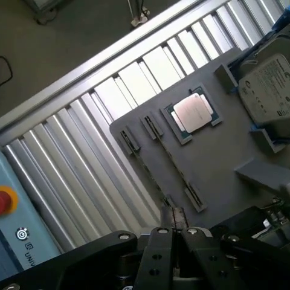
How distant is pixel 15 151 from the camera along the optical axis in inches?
13.57

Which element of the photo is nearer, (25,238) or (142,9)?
(25,238)

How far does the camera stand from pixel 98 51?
1171mm

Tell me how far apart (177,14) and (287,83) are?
0.628ft

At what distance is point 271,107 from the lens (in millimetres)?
254

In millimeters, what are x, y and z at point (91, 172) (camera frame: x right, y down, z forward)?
(-75, 39, 340)

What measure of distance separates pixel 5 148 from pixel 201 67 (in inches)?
11.77

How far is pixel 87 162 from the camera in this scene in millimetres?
340

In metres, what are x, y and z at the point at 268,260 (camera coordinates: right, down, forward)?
(0.046, 0.043, 0.086)

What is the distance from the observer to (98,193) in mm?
340

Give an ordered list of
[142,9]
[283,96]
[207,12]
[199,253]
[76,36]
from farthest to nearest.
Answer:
[76,36] → [142,9] → [207,12] → [283,96] → [199,253]

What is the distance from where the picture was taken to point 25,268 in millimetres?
306

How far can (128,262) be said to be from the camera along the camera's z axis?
0.099m

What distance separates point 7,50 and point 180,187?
4.124 feet

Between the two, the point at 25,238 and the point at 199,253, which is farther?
the point at 25,238

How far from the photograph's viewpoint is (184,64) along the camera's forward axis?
1.077 feet

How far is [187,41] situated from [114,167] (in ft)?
0.666
